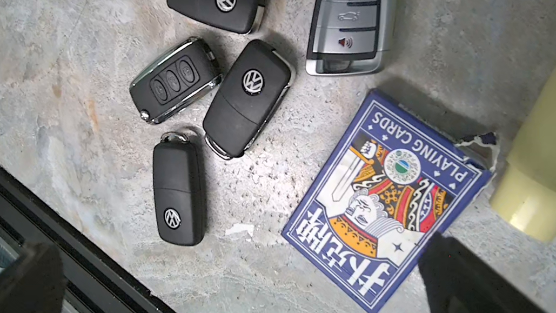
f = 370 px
Q1. Judging from the image, how far is the grey key located at column 335, row 42 from the black car key located at column 259, row 78? Tell me briefly.
A1. Roughly 4.4 centimeters.

Q2. The black car key located at column 259, row 78, length end to end? Tell me briefly.
A2. I'd say 6.6 centimeters.

Q3. Any idea how wide the black car key located at column 259, row 78 is? Tell me briefly.
A3. 3.3 centimeters, roughly.

